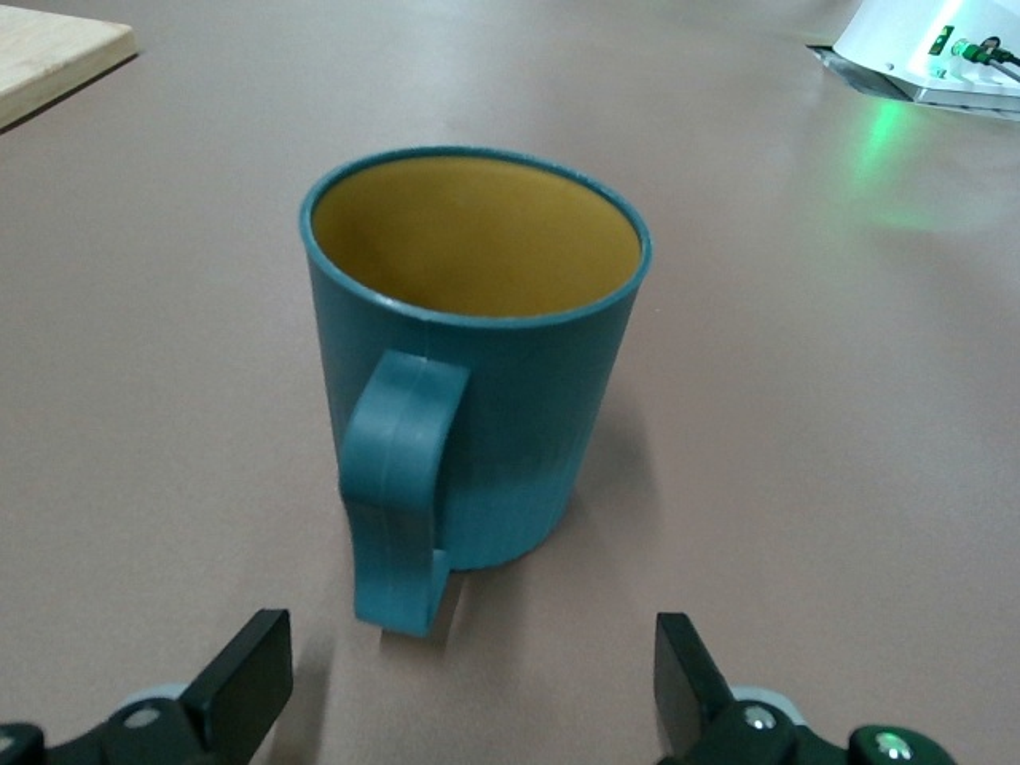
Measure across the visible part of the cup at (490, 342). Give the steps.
Real size ≈ 11.4 cm
Opposite edges: (462, 147), (521, 553)
Size in the image = √((521 - 462)² + (553 - 147)²) = 410 px
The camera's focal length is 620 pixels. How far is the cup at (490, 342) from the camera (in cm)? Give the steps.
Distance = focal length × real size / size in the image = 620 × 11.4 / 410 = 17.2 cm
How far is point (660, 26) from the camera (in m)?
0.770
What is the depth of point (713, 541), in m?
0.199
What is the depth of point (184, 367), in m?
0.227
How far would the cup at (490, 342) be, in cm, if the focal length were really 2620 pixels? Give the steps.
Distance = focal length × real size / size in the image = 2620 × 11.4 / 410 = 72.8 cm
